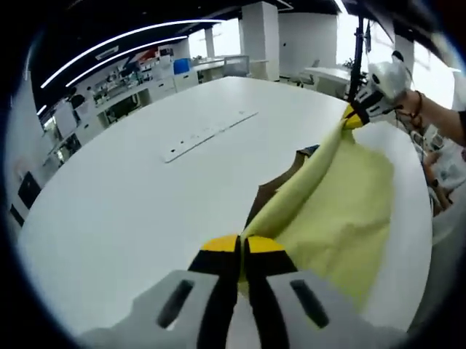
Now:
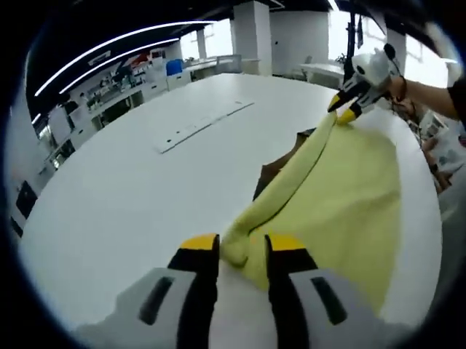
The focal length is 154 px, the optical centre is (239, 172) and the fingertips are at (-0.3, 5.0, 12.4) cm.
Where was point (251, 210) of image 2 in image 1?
[251, 228]
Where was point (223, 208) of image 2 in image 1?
[220, 225]
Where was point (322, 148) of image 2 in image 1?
[325, 168]
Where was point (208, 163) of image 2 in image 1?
[210, 179]
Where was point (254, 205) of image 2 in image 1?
[253, 224]
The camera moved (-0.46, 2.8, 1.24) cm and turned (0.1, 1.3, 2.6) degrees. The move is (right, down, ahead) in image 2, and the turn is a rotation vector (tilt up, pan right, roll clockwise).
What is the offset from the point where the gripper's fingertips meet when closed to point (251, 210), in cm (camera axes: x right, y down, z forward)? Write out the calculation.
Match in image 1: (251, 228)
Lens distortion: too large to triangulate
Depth by eye ≈ 14.8 cm
Right of the camera ≈ 1.2 cm
Down from the camera ≈ 3.8 cm
Offset = (right, down, depth) − fingertips = (1.2, 3.8, 14.8) − (-0.3, 5.0, 12.4) = (1.5, -1.2, 2.4) cm
Between the fingers? no
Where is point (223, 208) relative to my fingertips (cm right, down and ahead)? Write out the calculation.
Match in image 1: (220, 225)
Lens distortion: too large to triangulate
Depth by eye ≈ 17.9 cm
Right of the camera = (x − centre x) × depth ÷ focal length = (223 − 239) × 17.9 ÷ 154 = -1.9 cm
Down from the camera = (y − centre y) × depth ÷ focal length = (208 − 172) × 17.9 ÷ 154 = 4.2 cm
Offset = (right, down, depth) − fingertips = (-1.9, 4.2, 17.9) − (-0.3, 5.0, 12.4) = (-1.6, -0.8, 5.5) cm
Between the fingers? no
